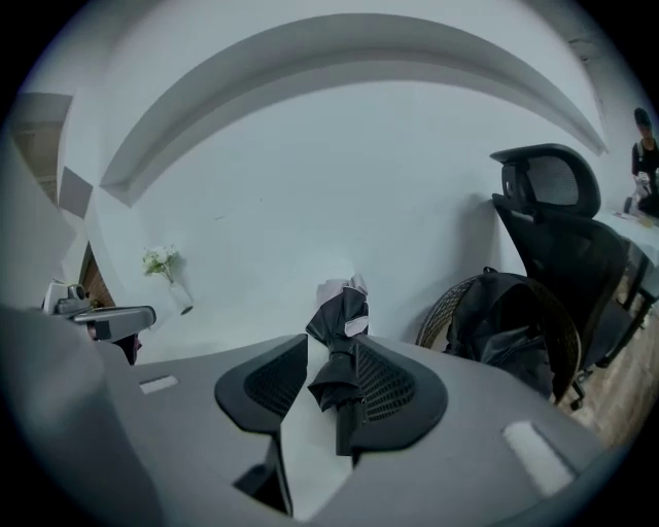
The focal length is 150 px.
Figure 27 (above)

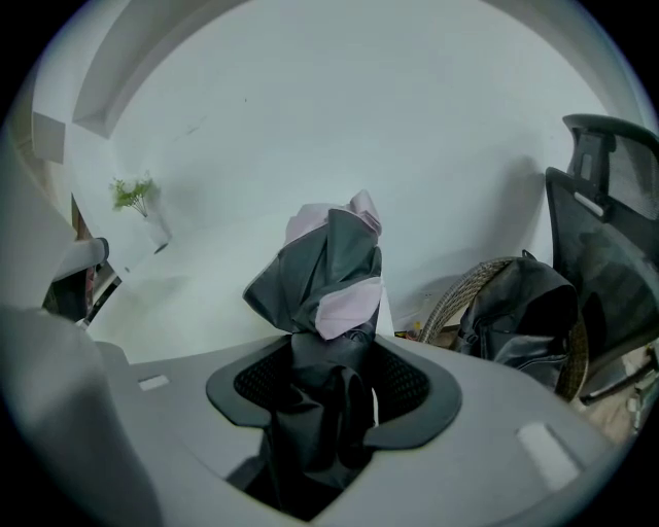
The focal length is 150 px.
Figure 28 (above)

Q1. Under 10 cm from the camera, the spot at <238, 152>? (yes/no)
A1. No

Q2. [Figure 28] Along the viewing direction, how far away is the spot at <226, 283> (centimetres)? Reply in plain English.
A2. Estimated at 21.4 cm.

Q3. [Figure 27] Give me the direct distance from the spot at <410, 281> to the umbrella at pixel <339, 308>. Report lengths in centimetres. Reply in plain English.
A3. Looks like 41.1 cm.

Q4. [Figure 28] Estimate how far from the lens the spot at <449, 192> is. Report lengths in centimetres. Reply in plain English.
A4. Depth: 30.7 cm.

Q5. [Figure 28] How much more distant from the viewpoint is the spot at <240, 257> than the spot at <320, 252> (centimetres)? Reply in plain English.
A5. It's 15.3 cm deeper.

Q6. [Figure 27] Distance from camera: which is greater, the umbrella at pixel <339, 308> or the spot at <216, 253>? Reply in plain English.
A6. Farther: the spot at <216, 253>

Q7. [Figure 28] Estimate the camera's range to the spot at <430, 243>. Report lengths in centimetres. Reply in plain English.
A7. Roughly 40.2 cm.

